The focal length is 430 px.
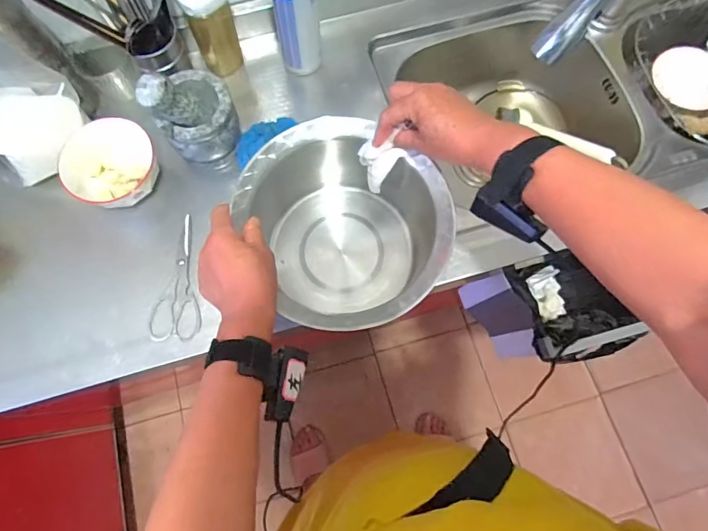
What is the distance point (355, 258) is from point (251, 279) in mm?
210

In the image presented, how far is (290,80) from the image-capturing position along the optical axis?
682 millimetres

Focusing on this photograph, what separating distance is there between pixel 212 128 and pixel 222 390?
0.342 meters

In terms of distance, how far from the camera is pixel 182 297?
0.576m

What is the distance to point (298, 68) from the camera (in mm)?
650

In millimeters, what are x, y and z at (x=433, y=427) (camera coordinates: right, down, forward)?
(217, 447, 1228)

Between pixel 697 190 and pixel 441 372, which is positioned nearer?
pixel 697 190

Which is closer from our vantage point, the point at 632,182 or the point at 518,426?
the point at 632,182

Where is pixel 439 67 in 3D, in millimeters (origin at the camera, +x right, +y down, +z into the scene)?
(189, -440, 965)

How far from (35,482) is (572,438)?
1260 mm

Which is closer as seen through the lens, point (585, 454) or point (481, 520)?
point (481, 520)

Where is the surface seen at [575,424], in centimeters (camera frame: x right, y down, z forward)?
(60.0, 43.2, 123.1)

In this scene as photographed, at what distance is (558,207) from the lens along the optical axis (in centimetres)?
34.5

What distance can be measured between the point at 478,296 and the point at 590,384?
0.666 m

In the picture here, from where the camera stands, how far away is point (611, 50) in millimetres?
718

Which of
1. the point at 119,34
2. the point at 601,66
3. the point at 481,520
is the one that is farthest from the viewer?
the point at 601,66

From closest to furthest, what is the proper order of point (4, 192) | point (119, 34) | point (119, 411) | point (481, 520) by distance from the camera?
point (481, 520), point (119, 34), point (4, 192), point (119, 411)

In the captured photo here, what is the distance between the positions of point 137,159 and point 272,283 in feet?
1.180

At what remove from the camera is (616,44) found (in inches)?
28.27

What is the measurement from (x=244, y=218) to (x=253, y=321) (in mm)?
140

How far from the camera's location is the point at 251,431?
347 millimetres

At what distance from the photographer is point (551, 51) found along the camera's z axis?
567 mm

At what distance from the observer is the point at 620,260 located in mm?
310
